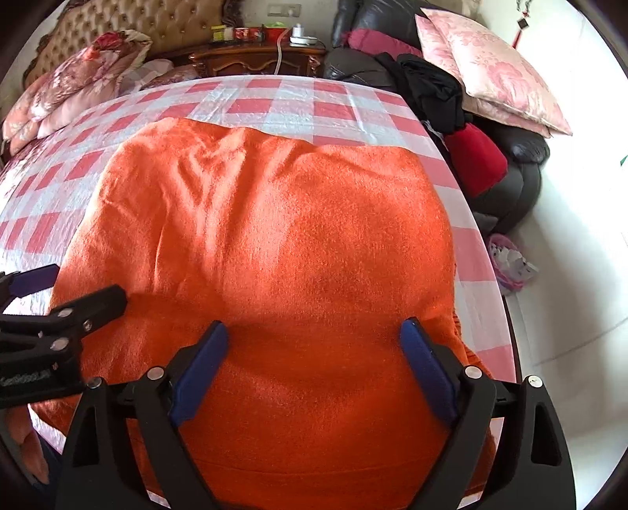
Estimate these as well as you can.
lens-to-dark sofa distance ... 60.5 cm
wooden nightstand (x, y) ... (258, 59)
